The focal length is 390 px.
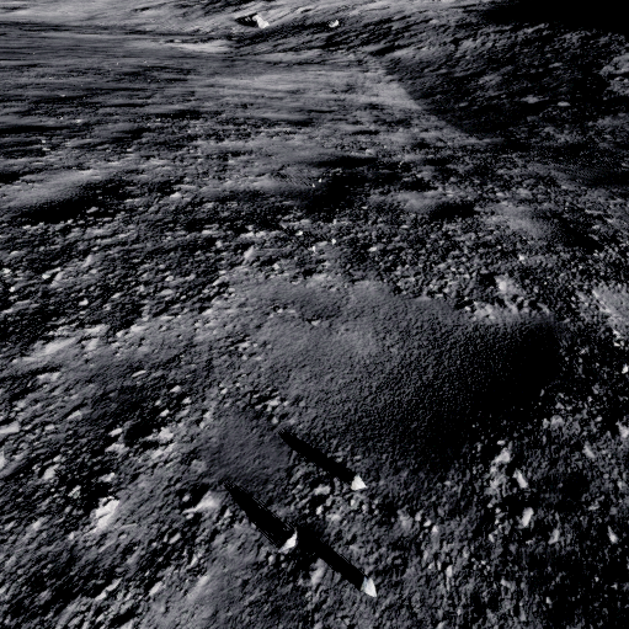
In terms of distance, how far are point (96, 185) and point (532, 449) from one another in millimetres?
3671

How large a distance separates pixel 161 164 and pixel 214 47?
19116mm

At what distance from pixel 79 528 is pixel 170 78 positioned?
11522mm

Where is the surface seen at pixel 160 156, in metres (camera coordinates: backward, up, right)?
(-4.31, 1.73, -1.70)

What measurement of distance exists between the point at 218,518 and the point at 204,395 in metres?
0.50

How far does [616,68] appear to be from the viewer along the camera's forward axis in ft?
43.4

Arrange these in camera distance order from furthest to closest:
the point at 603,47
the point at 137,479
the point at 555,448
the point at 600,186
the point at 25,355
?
the point at 603,47 > the point at 600,186 > the point at 25,355 > the point at 555,448 > the point at 137,479

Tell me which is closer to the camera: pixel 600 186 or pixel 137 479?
pixel 137 479

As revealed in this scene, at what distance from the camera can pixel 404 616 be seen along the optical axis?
0.97 m

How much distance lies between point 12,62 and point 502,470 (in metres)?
12.9

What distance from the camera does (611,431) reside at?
1558 millimetres

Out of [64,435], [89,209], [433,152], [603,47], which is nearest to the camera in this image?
[64,435]

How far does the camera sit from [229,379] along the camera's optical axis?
1.59 meters

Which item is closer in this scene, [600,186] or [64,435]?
[64,435]

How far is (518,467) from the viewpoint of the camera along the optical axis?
137 centimetres

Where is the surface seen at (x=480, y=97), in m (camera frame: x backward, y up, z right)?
(-11.88, 6.37, 4.86)

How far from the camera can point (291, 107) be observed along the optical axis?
27.9ft

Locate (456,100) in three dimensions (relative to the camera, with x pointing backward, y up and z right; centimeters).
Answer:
(-1182, 627, 413)

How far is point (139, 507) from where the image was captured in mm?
1119

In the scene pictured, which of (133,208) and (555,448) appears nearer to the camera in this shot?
(555,448)

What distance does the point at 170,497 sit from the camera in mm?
1153

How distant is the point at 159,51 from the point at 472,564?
18.2 meters

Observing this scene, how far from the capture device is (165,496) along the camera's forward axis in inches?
45.4
